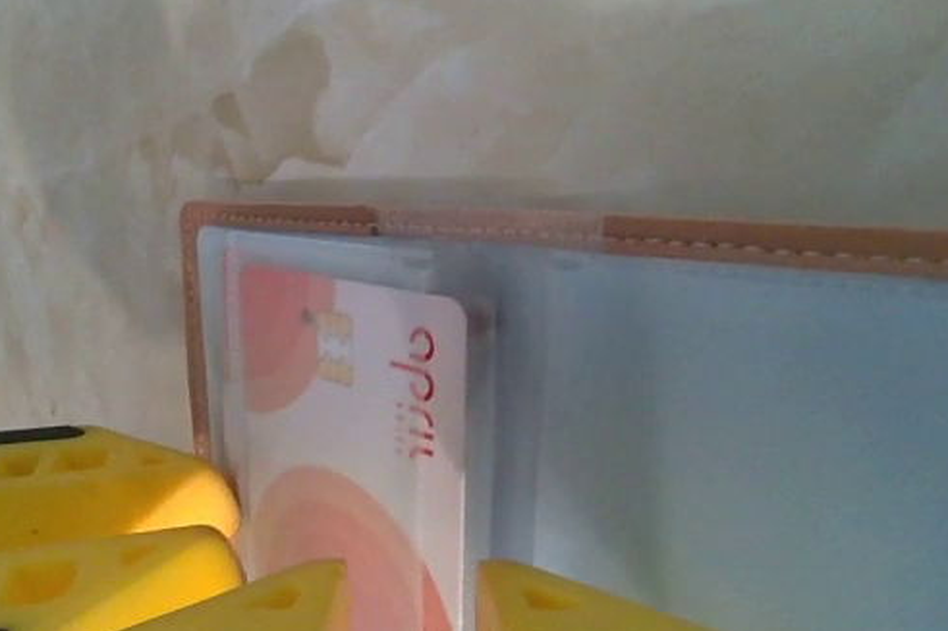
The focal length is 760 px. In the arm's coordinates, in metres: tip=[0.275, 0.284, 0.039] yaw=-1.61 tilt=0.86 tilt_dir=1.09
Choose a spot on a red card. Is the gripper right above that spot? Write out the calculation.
Red card: pixel (371, 419)
Spot straight below the gripper: (538, 539)
Offset right in the picture: about -0.028 m
Offset up in the picture: about 0.014 m
Picture right, in the arm's axes = (cos(yaw), sin(yaw)) = (cos(-1.61), sin(-1.61)) = (-0.039, -0.999)
Picture up, in the arm's axes = (-sin(yaw), cos(yaw)) = (0.999, -0.039)
Move = offset right * picture right + offset up * picture up = -0.028 * (-0.039, -0.999) + 0.014 * (0.999, -0.039) = (0.015, 0.027) m
Target = tip + move = (0.275, 0.284) + (0.015, 0.027) = (0.290, 0.311) m
Distance to move = sqrt(0.015^2 + 0.027^2) = 0.031 m
Lined up (within 0.02 m)? 0.031 >= 0.02, so no
